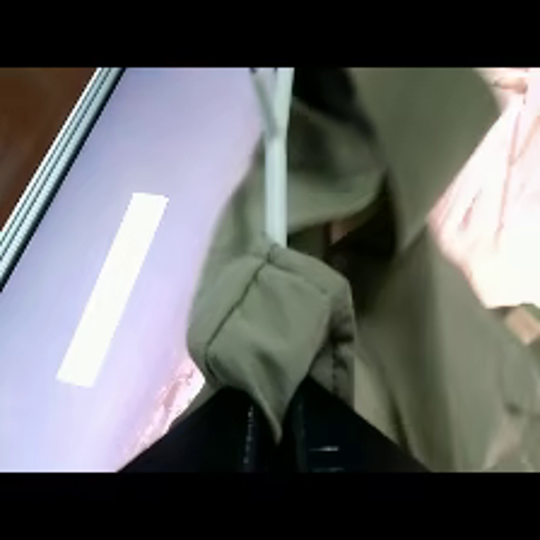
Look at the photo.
The spot at pixel column 220, row 165 is how far from the spot at pixel column 59, row 300? (Unit: meters) Round it. Leave out the unit.
0.32
The spot at pixel column 54, row 169 is how far from the spot at pixel column 468, row 177? (Unit: meters) Round it. Leave out the unit.
0.71
The spot at pixel column 75, row 321 is how far from the spot at pixel column 464, row 198? (Unit: meters) Round it. Leave out the unit.
0.55
The spot at pixel column 468, row 177 — depth? (Unit: meters) Round it. Leave out the unit.
0.70
In terms of distance to the camera, which is greater: the spot at pixel column 54, row 169 or the spot at pixel column 464, row 198?
spot at pixel column 54, row 169
